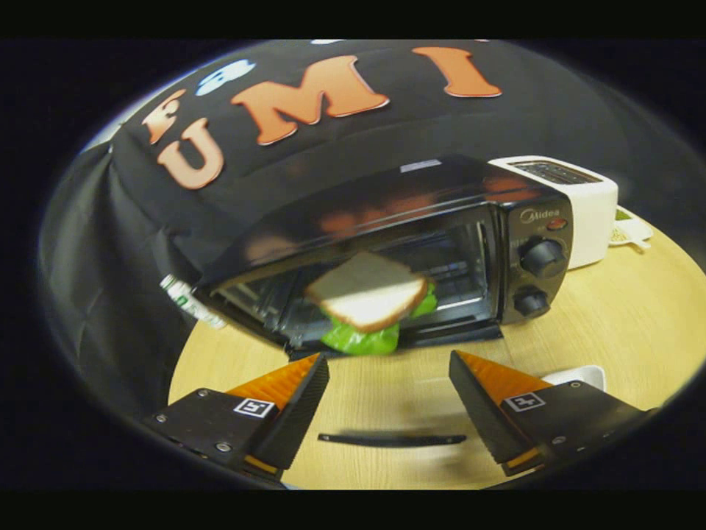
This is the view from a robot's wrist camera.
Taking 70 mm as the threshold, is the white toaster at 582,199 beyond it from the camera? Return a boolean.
true
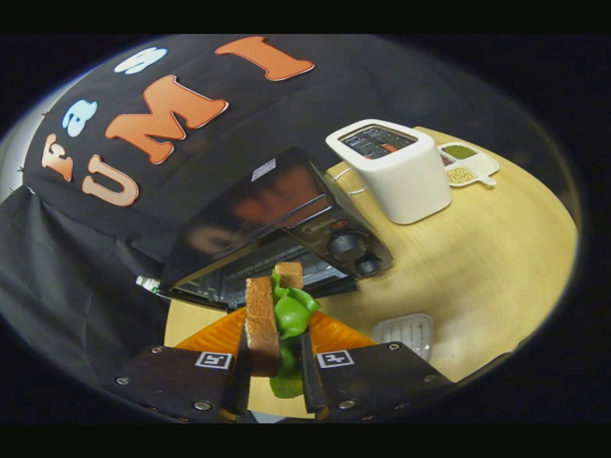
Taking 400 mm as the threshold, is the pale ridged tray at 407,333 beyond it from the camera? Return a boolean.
false
